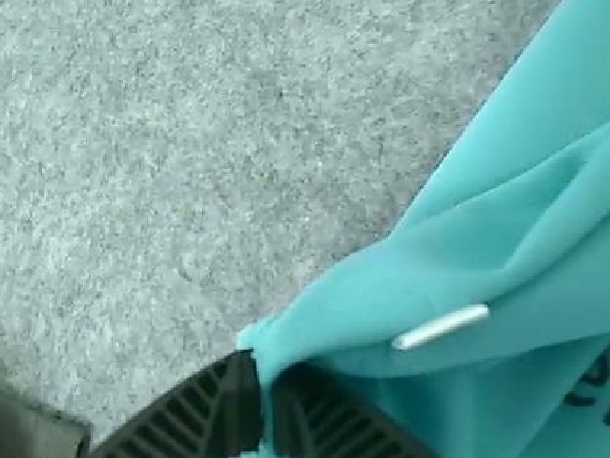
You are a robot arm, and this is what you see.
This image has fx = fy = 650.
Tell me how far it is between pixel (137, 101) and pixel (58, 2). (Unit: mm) 63
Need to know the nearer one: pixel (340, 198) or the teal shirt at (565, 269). teal shirt at (565, 269)
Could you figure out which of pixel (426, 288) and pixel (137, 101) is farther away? pixel (137, 101)
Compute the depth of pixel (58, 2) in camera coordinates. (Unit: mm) 259
